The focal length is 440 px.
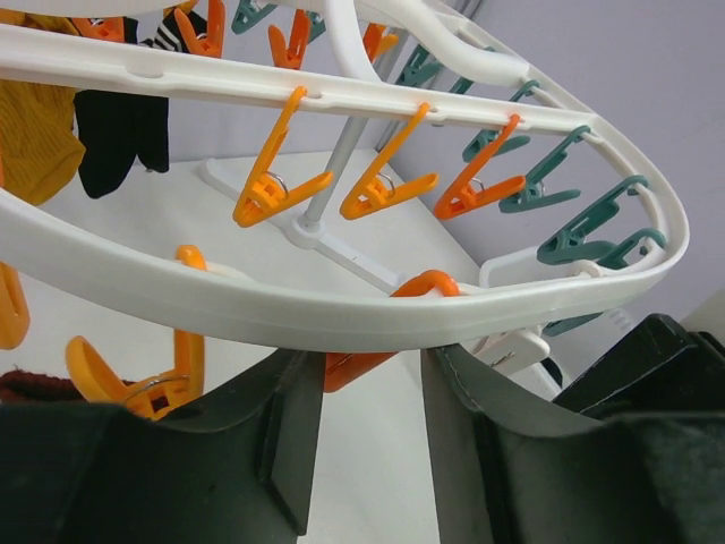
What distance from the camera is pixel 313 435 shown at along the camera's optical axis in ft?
0.395

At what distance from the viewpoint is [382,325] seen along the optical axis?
0.107 m

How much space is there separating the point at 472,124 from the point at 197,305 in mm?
184

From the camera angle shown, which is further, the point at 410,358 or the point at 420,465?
the point at 410,358

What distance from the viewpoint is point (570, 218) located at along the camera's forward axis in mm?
753

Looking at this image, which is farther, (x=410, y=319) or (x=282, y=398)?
(x=410, y=319)

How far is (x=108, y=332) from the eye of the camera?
468 mm

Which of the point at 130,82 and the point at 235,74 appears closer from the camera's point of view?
the point at 130,82

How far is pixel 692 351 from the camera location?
0.196 meters

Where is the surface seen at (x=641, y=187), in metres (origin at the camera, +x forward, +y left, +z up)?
(0.231, -0.144, 0.045)

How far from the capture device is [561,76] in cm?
70.9

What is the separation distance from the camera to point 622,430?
3.3cm

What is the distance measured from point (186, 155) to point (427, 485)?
0.583 meters

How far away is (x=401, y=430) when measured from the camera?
0.556m

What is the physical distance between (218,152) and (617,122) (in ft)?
2.059

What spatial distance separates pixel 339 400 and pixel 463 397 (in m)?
0.482

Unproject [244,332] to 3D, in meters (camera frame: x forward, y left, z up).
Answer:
(0.101, 0.028, -0.014)

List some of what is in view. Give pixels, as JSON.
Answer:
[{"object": "orange peg", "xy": [363, 365]}, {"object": "black sock", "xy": [119, 136]}, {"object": "hanger", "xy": [341, 319]}, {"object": "mustard sock", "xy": [34, 136]}]
